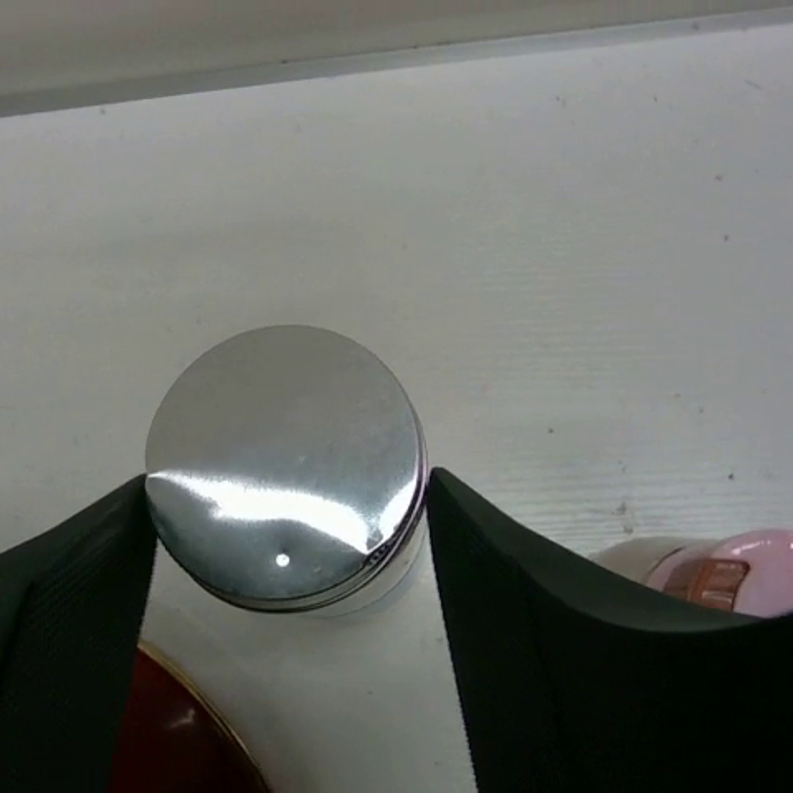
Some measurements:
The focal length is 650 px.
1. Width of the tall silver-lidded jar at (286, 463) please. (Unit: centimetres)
I'd put it at 5.7 cm.
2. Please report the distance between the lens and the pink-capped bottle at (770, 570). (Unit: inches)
It's roughly 5.8 in from the lens.
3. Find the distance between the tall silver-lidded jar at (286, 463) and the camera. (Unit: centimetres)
The depth is 13.0 cm.
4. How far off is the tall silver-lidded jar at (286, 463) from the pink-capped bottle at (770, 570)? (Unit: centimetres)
Looks like 11.4 cm.
